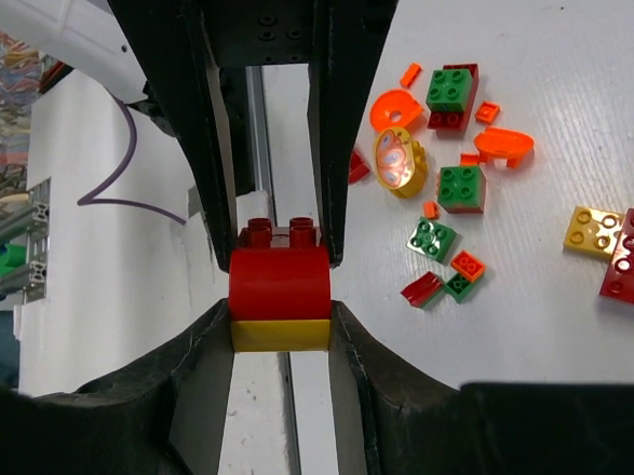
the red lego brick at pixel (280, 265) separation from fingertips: 2.0 centimetres
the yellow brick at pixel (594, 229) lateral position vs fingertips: 22.7 centimetres to the right
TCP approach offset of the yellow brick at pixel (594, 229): 13.7 centimetres
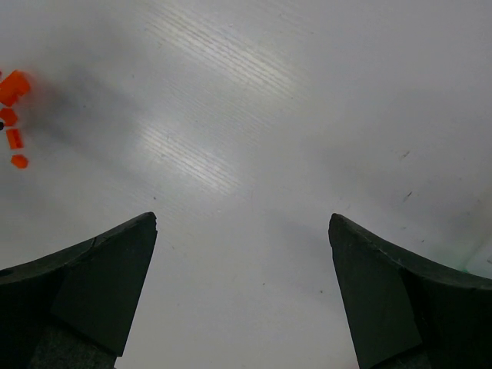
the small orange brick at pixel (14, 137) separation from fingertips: 35.6 centimetres
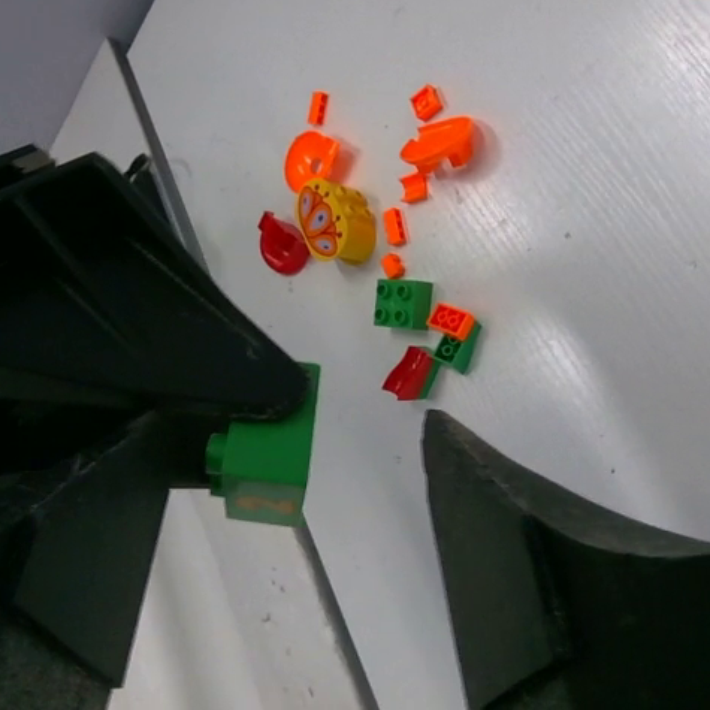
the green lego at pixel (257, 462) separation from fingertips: 2.4 centimetres
